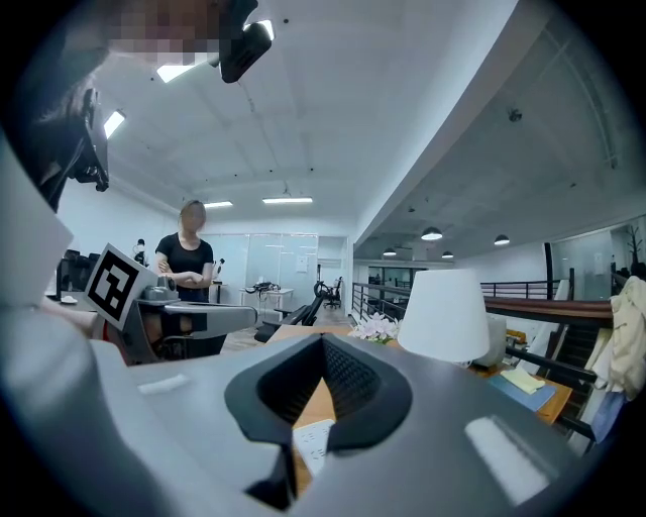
Q: Report the point-to-point distance between the surface at [400, 191] and the surface at [413, 219].
A: 11.2 ft
Q: Estimate the distance from the camera to the surface at [233, 176].
A: 11.6 ft
Q: Compute the norm of the vector from the surface at [225, 186] to the surface at [260, 251].
A: 7.6 ft
